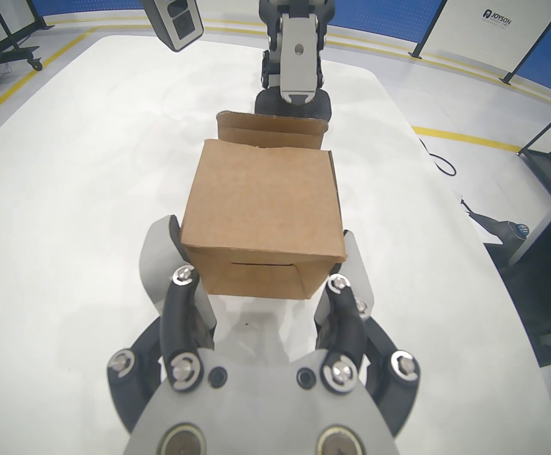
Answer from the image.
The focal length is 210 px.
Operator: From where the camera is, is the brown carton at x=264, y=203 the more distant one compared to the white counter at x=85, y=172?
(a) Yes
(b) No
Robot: b
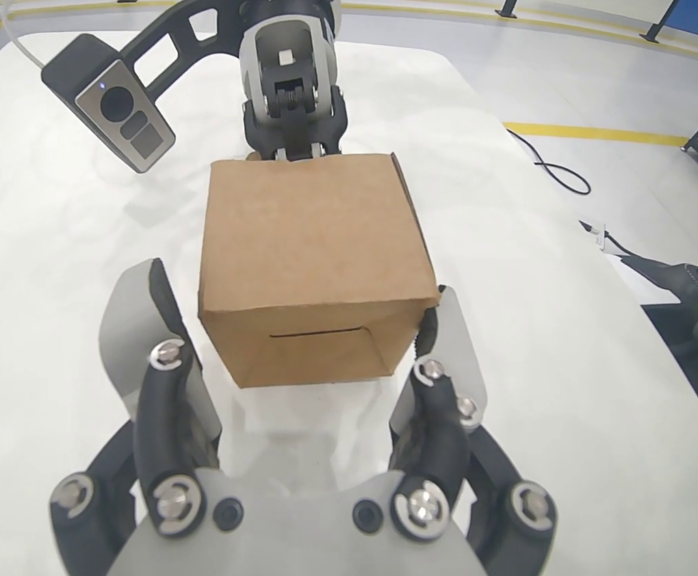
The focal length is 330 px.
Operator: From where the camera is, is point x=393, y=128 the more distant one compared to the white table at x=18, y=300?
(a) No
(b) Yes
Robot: b
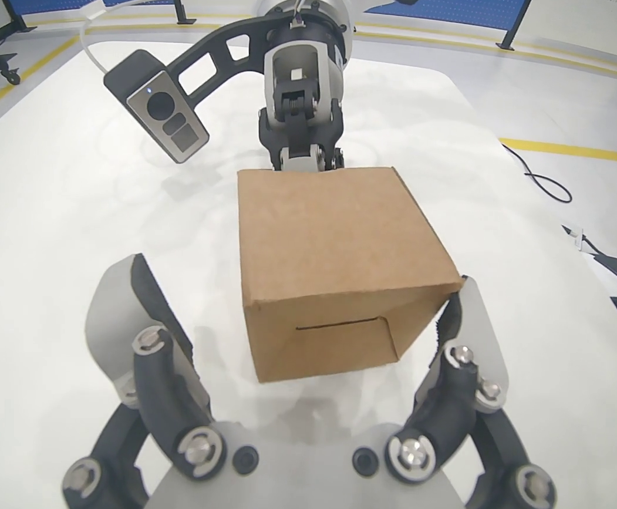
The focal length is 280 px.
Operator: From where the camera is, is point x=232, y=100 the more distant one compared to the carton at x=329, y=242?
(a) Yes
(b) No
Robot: a
